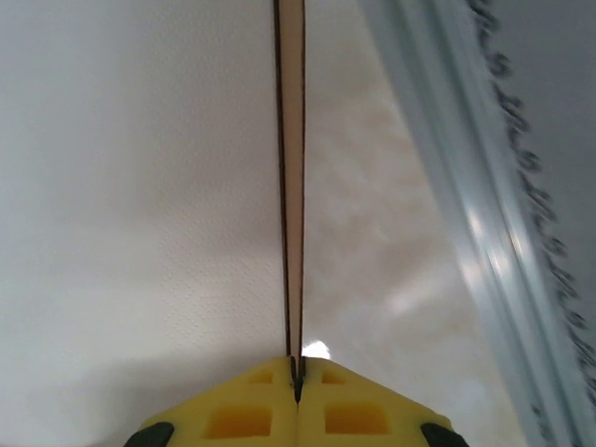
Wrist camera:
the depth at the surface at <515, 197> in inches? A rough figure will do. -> The camera sees the surface at <515, 197> at a depth of 9 inches.
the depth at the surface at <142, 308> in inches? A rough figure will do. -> The camera sees the surface at <142, 308> at a depth of 6 inches.
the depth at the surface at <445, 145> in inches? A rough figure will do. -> The camera sees the surface at <445, 145> at a depth of 8 inches.
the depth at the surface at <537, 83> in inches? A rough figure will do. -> The camera sees the surface at <537, 83> at a depth of 8 inches.
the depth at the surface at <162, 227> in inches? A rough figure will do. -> The camera sees the surface at <162, 227> at a depth of 6 inches.
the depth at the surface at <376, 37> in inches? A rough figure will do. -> The camera sees the surface at <376, 37> at a depth of 7 inches.
